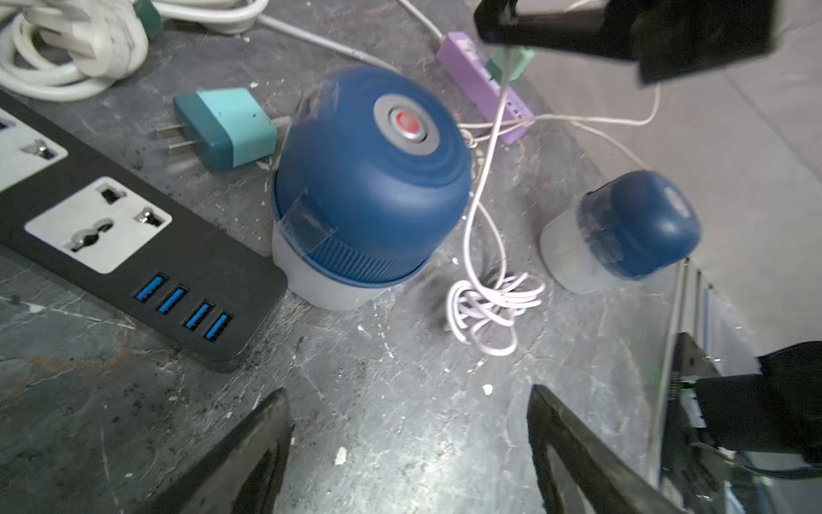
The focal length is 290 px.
Seen from the wrist camera, the black power strip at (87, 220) is offset from the fingertips by 14.3cm left.
Seen from the wrist camera, the teal adapter at (229, 129) is offset from the fingertips by 11.3cm left.
In the gripper's forward direction, the gap from the tips to the black power strip measures 5.6cm.
The teal adapter at (229, 129) sits 18.0cm from the camera.
